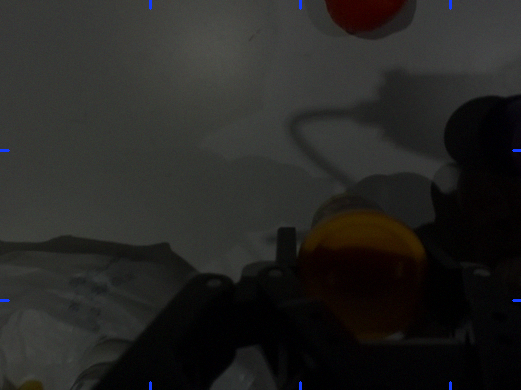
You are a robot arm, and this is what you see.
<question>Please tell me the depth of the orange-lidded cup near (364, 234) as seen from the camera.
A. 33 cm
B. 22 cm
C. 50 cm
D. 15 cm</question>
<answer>D</answer>
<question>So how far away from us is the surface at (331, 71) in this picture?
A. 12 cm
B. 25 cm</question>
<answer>B</answer>
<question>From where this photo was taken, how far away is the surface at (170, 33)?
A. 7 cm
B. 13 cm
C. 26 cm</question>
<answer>C</answer>
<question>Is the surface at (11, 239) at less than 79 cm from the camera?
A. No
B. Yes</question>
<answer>B</answer>
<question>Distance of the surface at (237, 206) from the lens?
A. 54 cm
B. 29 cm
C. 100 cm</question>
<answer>B</answer>
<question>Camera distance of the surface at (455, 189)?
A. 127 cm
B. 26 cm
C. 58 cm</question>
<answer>B</answer>
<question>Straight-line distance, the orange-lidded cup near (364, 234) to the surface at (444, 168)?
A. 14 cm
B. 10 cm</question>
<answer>A</answer>
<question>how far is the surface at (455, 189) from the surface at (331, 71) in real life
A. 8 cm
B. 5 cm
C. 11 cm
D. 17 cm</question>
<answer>C</answer>
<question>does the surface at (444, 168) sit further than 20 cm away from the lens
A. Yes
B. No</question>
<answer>A</answer>
